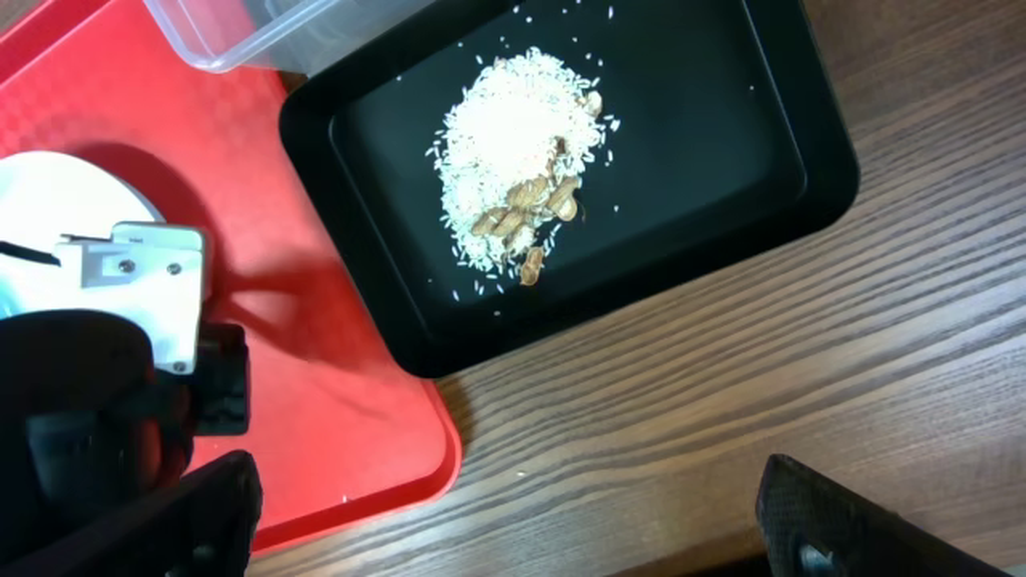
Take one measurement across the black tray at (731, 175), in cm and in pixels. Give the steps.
Actual size: about 26.8 cm
Opposite edges: (330, 232), (812, 43)
Apparent size = sqrt((812 - 330)^2 + (232 - 43)^2) = 518 px
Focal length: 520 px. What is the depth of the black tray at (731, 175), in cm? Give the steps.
Distance = focal length * actual size / apparent size = 520 * 26.8 / 518 = 26.9 cm
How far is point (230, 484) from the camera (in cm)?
8.5
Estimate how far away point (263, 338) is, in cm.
37.5
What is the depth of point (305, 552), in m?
0.421
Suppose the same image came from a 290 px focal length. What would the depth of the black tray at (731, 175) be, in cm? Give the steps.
Distance = focal length * actual size / apparent size = 290 * 26.8 / 518 = 15.0 cm
